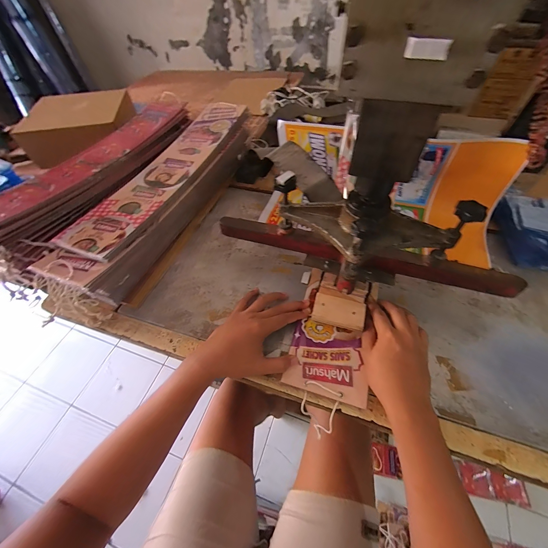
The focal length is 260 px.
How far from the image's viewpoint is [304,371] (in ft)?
1.26

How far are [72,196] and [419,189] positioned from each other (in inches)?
28.65

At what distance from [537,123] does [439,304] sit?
30.6 centimetres

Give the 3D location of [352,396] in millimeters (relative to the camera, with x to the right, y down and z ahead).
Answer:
(110, 172, 364)

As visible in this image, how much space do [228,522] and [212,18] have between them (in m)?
2.11

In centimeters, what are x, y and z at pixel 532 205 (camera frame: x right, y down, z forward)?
(53.7, -14.3, 52.9)

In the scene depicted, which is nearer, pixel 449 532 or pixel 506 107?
pixel 449 532

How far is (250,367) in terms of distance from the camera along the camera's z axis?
37.3 centimetres

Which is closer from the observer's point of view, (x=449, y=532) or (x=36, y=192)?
(x=449, y=532)

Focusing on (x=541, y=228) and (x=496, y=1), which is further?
(x=541, y=228)

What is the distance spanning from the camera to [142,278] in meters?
0.49

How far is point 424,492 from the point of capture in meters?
0.29

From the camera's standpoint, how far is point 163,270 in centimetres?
50.7

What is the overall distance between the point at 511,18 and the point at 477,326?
0.40m

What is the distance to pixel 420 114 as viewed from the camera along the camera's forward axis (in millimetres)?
233

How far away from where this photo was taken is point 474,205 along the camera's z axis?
0.32 m

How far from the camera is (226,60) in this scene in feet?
5.07

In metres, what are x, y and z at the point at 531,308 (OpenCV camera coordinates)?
(0.435, 0.058, 0.434)

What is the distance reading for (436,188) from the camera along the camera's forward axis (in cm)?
55.0

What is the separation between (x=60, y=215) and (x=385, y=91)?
0.58 metres

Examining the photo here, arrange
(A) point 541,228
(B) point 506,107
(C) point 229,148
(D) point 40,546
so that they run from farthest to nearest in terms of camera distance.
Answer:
(C) point 229,148, (A) point 541,228, (B) point 506,107, (D) point 40,546

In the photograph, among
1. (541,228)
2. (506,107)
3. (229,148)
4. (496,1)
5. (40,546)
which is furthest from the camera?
(229,148)
